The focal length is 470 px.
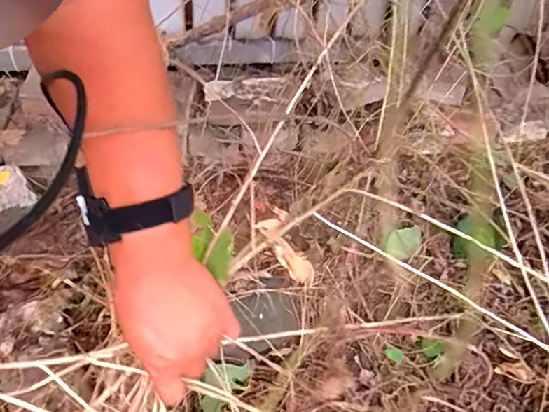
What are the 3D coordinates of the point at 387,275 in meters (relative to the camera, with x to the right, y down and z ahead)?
(0.222, 0.137, 0.936)

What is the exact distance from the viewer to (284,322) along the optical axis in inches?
34.22

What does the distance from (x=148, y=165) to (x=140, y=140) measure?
0.021 m

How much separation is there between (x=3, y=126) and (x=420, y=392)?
0.946m

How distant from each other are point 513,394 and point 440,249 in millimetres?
284

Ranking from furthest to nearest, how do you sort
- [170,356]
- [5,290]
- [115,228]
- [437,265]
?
[437,265] > [5,290] > [170,356] > [115,228]

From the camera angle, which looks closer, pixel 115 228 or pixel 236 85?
pixel 115 228

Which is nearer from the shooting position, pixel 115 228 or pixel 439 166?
pixel 115 228

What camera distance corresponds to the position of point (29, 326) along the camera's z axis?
2.536 ft

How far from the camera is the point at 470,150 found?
1.041 m

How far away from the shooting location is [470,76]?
1038mm

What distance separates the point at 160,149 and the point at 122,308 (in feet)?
0.427

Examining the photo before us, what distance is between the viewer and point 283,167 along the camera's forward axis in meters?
1.003

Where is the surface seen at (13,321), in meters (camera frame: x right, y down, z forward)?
(-0.445, 0.198, 0.773)

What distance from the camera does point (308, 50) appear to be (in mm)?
1139

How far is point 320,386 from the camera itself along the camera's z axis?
810mm

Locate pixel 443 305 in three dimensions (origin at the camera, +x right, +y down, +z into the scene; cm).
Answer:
(31.6, 18.7, 89.5)

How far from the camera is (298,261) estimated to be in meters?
0.537

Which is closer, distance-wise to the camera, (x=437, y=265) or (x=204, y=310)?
(x=204, y=310)

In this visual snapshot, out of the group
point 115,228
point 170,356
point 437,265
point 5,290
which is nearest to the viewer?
point 115,228

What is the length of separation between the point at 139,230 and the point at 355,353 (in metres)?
0.608

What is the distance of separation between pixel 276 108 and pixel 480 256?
504 mm

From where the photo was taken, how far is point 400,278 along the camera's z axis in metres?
0.926
